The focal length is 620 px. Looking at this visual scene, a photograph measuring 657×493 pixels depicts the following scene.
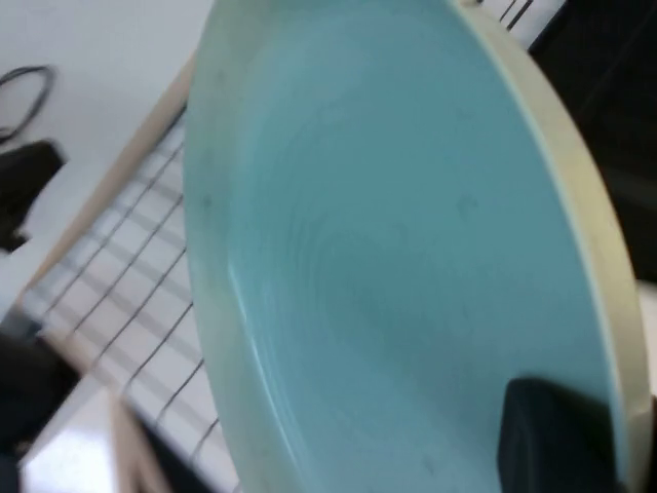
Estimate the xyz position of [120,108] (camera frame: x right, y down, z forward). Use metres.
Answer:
(-0.200, -0.146, 0.625)

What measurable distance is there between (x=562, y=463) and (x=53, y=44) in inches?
30.61

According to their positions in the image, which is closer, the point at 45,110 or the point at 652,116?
the point at 652,116

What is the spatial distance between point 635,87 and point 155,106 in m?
0.421

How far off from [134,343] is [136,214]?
0.429 feet

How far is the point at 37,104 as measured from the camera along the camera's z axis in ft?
2.247

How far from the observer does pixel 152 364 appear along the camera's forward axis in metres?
0.494

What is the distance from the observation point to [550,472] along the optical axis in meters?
0.081

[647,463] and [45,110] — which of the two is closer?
[647,463]

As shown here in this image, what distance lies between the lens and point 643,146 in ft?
1.487

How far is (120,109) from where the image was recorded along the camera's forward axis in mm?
624

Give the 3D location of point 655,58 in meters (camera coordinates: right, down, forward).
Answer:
(0.259, -0.151, 0.482)

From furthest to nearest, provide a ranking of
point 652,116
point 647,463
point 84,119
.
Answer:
point 84,119 > point 652,116 > point 647,463

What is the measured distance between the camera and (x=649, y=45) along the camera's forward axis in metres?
0.489

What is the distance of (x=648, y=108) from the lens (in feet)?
1.525

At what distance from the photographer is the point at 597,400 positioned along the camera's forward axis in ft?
0.347

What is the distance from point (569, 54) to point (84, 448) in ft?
1.624

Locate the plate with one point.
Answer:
(390, 258)
